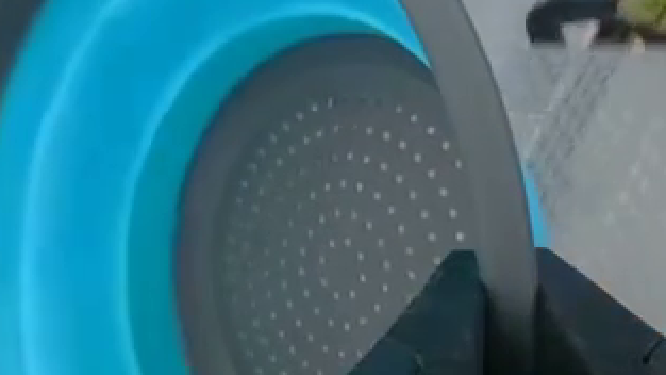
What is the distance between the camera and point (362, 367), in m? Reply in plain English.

Relative to the camera, point (362, 367) sits at a depth of 0.068 m.

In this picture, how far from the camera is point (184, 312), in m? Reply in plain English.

The camera sees point (184, 312) at a depth of 0.197 m.

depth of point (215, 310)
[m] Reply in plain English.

From where the picture was taken, point (215, 310) is about 0.191 m away.

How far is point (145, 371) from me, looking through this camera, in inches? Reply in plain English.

Point (145, 371) appears at a camera distance of 7.6 in.

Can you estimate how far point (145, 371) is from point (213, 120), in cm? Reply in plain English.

Measured point to point, point (213, 120) and point (145, 371) are 6.9 cm apart.

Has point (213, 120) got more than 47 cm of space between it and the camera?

no

